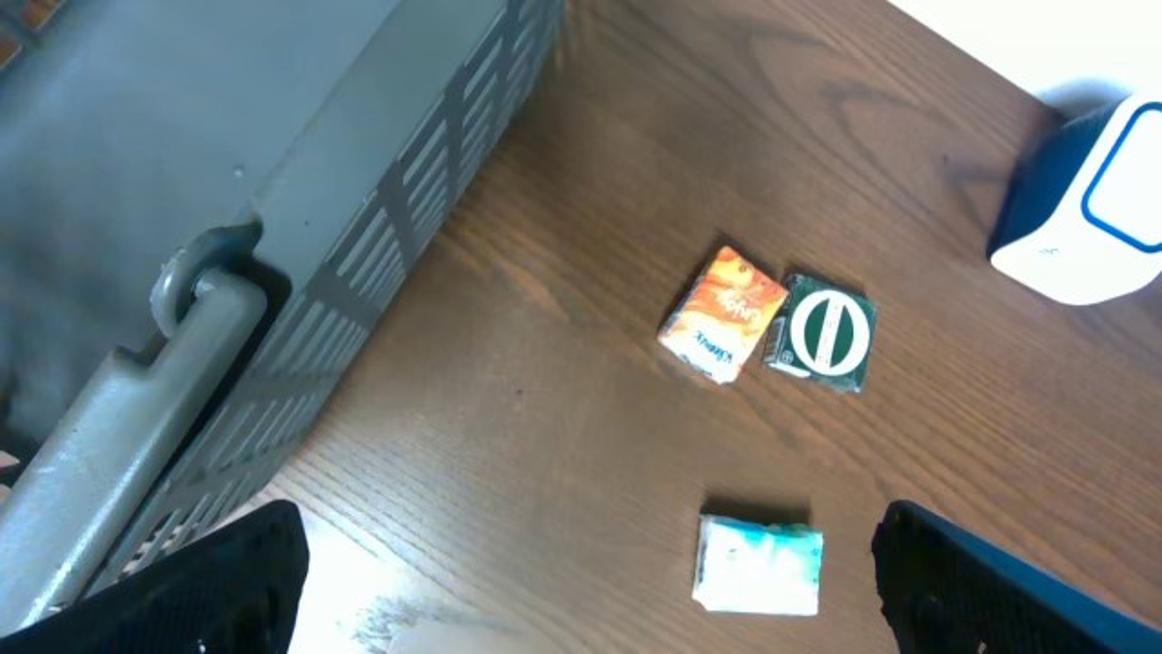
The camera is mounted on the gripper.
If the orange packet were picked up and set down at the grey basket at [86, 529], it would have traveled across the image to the left.
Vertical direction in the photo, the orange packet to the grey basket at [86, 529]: down.
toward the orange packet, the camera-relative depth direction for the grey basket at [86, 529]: farther
